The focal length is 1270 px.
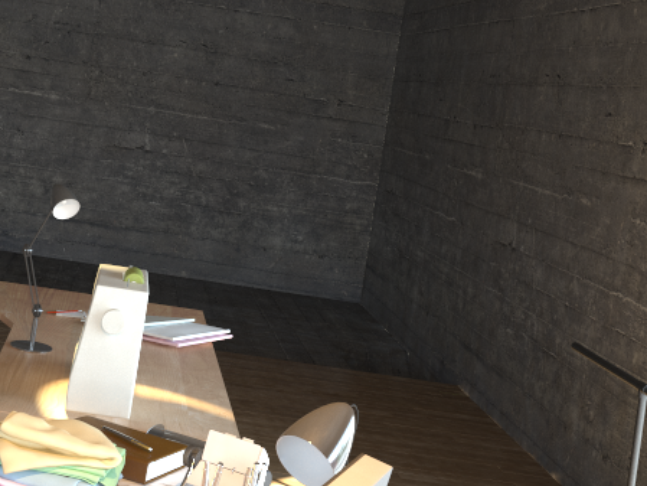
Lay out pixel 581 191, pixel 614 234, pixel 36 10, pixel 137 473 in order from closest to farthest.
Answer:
pixel 137 473, pixel 614 234, pixel 581 191, pixel 36 10

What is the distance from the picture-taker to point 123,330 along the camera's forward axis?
2.67 meters

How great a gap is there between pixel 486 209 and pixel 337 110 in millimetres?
3102

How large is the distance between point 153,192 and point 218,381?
6.96 m

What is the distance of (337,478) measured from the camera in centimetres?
115

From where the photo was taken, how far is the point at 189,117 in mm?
9976

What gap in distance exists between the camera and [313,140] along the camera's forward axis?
10.1 metres

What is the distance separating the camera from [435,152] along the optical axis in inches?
336

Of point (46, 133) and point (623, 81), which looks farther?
point (46, 133)

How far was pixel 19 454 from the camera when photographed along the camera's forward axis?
204 centimetres

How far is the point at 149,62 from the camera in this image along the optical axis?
32.4ft

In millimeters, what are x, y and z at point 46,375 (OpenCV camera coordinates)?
(-628, 300, 2928)

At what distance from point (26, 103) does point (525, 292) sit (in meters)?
4.84

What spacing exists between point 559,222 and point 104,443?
4.20 meters

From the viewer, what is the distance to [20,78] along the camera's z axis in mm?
9741

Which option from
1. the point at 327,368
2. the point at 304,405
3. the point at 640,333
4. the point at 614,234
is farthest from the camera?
the point at 327,368

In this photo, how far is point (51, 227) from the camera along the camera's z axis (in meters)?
9.93

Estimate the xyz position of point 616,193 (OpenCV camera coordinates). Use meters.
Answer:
(1.21, -0.21, 5.47)

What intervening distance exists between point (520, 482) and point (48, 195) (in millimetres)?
5322

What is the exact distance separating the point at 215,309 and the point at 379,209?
1.77m

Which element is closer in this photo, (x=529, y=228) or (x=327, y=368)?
(x=529, y=228)

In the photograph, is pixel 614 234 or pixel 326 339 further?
pixel 326 339

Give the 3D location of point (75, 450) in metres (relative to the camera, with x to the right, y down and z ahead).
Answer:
(-0.40, 0.33, 2.08)
